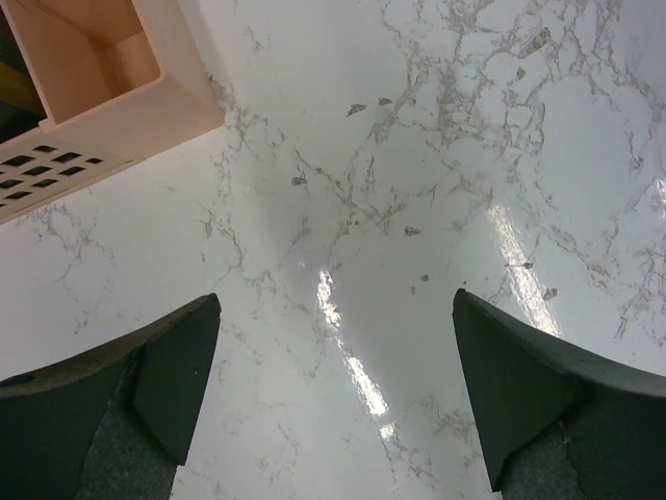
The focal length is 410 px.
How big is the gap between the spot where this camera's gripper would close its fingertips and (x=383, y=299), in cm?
14.1

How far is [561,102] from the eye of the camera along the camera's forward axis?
0.270 meters

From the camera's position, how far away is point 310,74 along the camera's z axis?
0.279 meters

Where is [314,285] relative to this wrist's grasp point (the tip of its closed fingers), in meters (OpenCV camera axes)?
(-0.015, 0.006, 0.139)

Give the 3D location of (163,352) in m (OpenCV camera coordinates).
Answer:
(-0.044, 0.025, 0.102)

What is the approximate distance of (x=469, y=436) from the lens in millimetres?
288

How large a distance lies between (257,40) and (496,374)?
0.875 ft

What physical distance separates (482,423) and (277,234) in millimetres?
199

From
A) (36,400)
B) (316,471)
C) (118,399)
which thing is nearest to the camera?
(36,400)

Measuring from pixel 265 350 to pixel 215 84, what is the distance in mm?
191

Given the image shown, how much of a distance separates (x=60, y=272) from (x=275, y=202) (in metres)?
0.169

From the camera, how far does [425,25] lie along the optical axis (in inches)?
10.73

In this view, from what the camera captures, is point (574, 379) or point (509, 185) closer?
point (574, 379)

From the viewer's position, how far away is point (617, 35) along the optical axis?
0.871 feet

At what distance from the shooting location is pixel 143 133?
248 millimetres

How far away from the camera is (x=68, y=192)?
0.291m

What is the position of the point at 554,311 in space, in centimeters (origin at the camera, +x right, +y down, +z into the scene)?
(14.8, 4.2, 27.9)

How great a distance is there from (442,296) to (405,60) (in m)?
0.163

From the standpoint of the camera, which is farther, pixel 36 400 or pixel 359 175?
pixel 359 175

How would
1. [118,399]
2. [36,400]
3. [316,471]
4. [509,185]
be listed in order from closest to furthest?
[36,400] < [118,399] < [509,185] < [316,471]

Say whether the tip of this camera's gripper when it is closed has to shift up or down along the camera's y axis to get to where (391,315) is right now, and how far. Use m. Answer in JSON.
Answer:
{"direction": "down", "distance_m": 0.026}

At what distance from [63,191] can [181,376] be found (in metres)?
0.245

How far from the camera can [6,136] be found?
207 millimetres

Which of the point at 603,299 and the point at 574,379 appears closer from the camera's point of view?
the point at 574,379

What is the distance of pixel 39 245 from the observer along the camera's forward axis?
0.298 m

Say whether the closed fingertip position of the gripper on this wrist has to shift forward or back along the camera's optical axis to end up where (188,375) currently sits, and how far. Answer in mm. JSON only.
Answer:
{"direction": "back", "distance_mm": 31}

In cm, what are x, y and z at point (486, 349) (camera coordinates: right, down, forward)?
(4.2, 2.8, 11.5)
